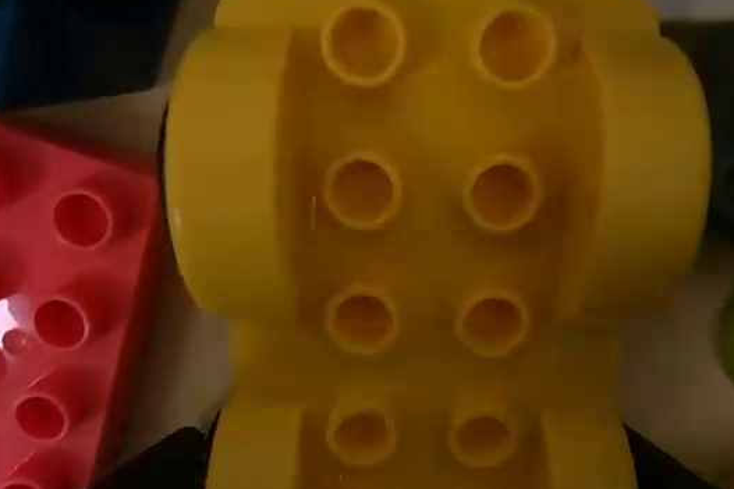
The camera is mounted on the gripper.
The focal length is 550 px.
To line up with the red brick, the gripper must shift left.
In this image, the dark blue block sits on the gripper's left.
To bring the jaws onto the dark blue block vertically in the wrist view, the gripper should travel 2.8 inches up.
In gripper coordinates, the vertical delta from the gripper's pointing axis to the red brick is 1.1 inches up.
